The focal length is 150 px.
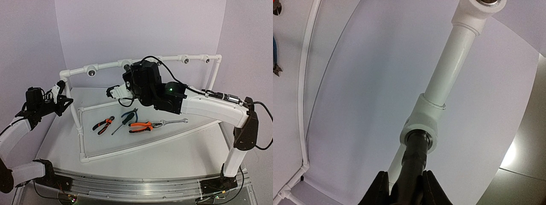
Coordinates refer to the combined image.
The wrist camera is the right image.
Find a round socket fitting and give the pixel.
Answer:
(423, 121)

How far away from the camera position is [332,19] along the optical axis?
0.42 meters

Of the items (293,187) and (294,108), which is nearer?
(294,108)

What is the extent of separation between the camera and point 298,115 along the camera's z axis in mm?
448

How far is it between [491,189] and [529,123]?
1.362ft

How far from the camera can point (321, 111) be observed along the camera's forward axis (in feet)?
1.88

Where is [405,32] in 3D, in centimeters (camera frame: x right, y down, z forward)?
(-0.6, -27.8, 54.2)

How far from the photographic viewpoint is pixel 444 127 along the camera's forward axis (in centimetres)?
56.9

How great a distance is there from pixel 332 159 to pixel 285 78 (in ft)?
1.40

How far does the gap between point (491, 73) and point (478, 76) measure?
0.07 meters

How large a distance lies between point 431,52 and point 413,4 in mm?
232

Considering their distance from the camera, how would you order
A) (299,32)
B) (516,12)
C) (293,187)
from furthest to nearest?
1. (293,187)
2. (516,12)
3. (299,32)

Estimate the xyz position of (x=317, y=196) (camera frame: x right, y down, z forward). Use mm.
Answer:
(-469, 493, 561)

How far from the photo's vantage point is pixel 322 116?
574 mm

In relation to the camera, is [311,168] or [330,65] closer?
[330,65]

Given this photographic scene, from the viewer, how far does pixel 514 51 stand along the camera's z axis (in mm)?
536

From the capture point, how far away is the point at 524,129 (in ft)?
1.91

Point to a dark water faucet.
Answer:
(417,155)

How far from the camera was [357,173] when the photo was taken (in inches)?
23.26
